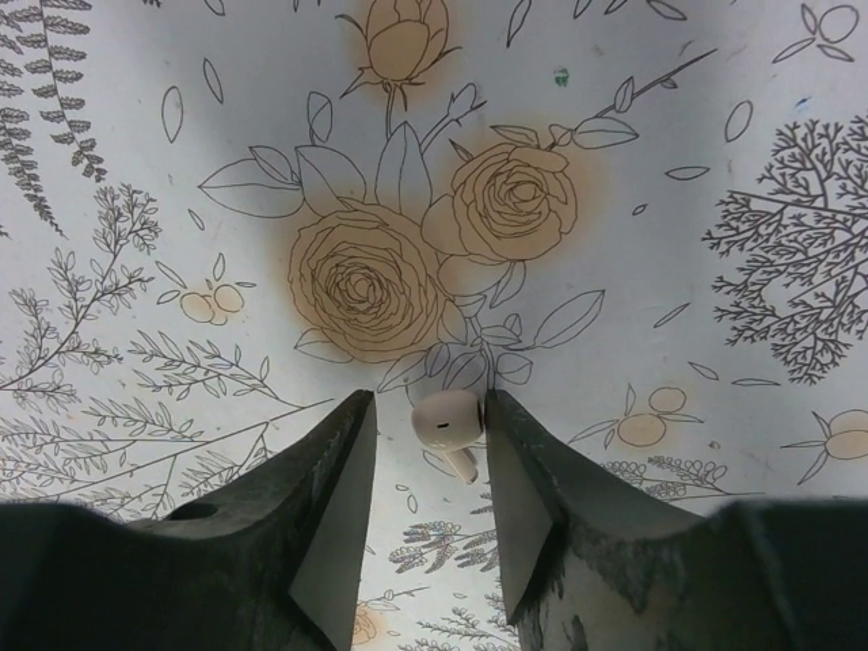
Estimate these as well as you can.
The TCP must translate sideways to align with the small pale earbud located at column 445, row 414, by 0.4 cm to the right.
